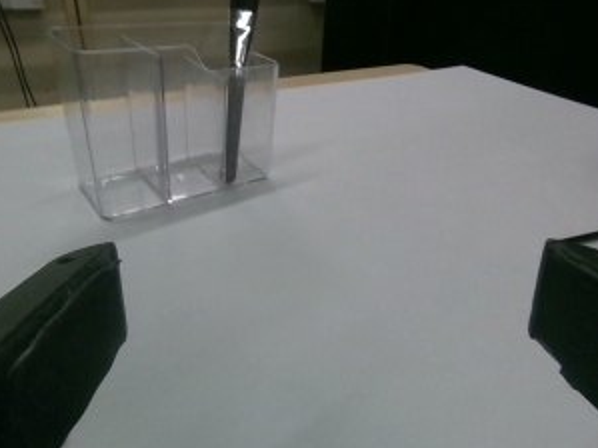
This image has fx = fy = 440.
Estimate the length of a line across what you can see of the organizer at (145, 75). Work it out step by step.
Actual span ≈ 11.3 cm
Opposite edges: (158, 26), (190, 197)
Apparent span = √((190 - 158)² + (197 - 26)²) = 174 px
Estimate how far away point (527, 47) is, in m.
1.078
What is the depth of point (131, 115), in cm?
24.3
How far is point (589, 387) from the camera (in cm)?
7.8
